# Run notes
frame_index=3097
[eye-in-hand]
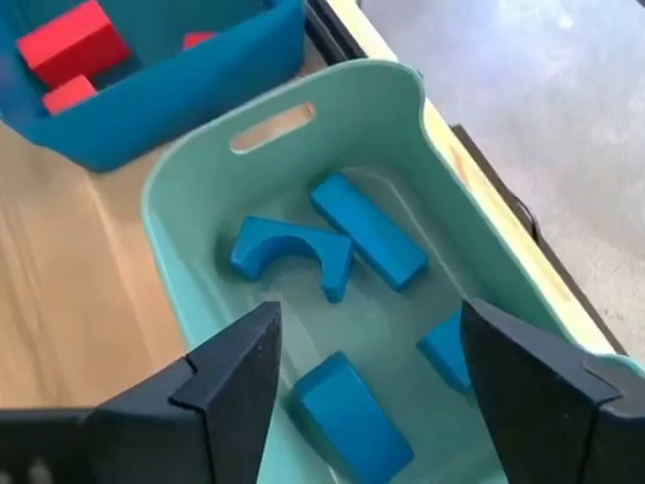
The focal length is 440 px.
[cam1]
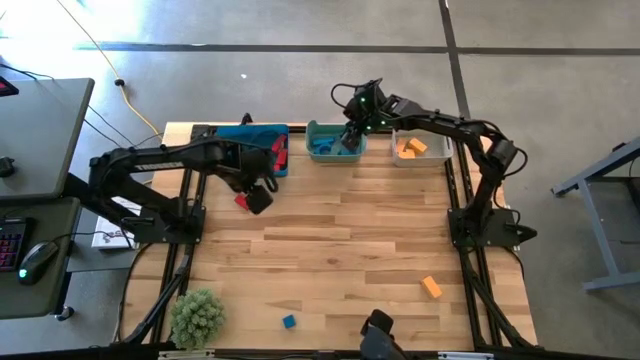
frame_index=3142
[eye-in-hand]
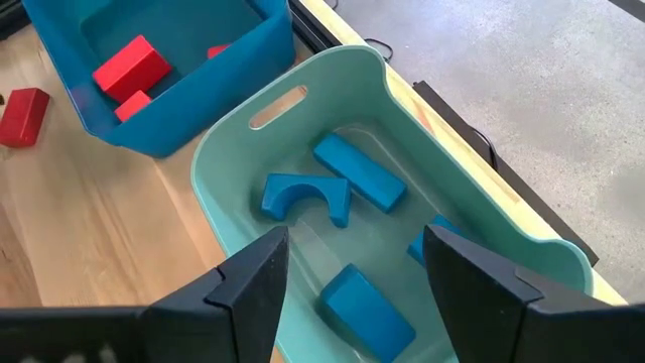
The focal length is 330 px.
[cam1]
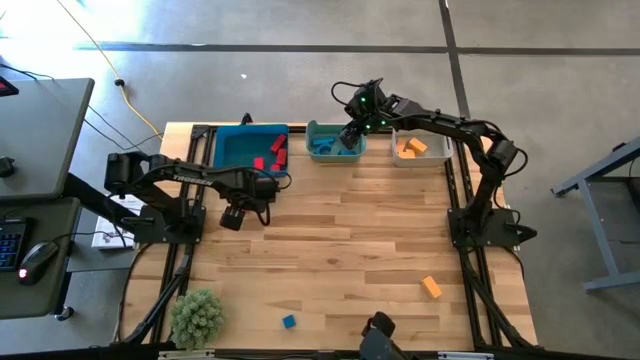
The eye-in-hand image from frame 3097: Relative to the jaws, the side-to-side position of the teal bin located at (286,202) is 0.04 m left.
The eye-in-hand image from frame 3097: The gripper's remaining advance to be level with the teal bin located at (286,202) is 0.17 m.
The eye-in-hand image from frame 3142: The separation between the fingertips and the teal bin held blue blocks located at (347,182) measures 0.13 m.
